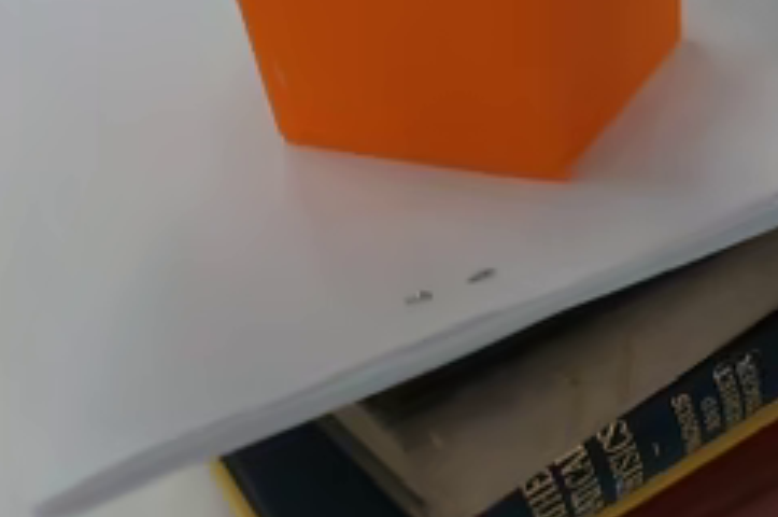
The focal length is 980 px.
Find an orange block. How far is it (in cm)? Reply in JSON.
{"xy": [492, 69], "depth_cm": 12.8}
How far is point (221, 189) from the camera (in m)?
0.147
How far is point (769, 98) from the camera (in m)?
0.147
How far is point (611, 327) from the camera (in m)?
0.163
